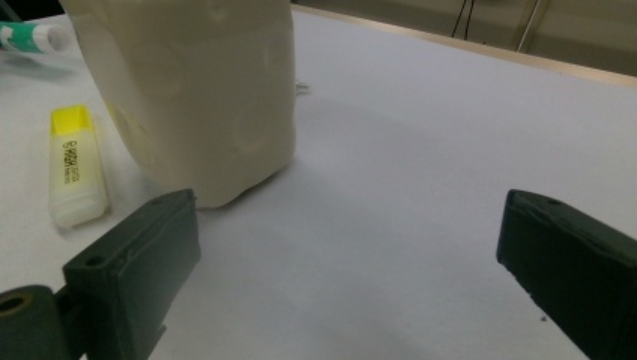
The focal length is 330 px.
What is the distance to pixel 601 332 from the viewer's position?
0.217 feet

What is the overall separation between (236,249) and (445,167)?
139mm

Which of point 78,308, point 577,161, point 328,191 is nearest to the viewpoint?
point 78,308

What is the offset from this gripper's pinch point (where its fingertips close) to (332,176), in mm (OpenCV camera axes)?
(0, -9, 90)

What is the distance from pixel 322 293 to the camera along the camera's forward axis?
0.14m

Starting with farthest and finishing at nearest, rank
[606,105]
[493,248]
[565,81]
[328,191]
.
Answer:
[565,81]
[606,105]
[328,191]
[493,248]

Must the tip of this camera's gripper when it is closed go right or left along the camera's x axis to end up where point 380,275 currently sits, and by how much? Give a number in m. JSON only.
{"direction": "right", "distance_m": 0.020}

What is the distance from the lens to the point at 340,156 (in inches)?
8.55

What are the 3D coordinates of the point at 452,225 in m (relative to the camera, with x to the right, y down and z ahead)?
(0.072, 0.025, 0.174)

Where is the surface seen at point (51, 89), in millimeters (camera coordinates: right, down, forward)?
(-233, -79, 284)

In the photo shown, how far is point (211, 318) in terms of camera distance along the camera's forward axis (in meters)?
0.14

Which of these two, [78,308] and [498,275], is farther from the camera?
[498,275]

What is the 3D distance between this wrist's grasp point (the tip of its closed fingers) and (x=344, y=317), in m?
0.06

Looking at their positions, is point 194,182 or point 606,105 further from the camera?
point 606,105

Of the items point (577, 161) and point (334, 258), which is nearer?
point (334, 258)

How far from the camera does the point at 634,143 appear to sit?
0.765 feet

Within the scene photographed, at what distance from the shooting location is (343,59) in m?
0.34

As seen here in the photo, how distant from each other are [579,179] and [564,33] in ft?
4.33

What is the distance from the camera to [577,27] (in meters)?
1.14

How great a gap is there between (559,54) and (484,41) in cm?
26.7

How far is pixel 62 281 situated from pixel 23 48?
27.7 cm

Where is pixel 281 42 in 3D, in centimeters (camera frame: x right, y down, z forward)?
(-1.7, -6.3, 15.0)

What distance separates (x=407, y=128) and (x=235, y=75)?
148mm

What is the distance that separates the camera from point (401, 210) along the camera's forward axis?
0.18m

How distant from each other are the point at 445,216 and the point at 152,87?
0.505 feet

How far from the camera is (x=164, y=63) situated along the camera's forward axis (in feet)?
0.38

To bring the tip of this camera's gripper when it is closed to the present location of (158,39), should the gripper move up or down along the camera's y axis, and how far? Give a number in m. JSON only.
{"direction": "up", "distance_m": 0.055}
